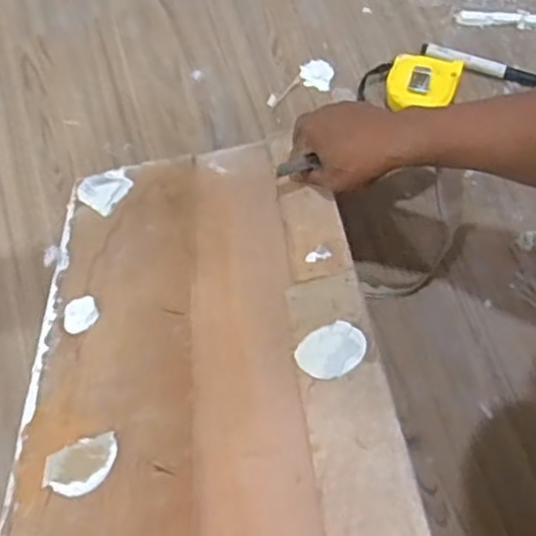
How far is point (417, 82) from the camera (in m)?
0.78
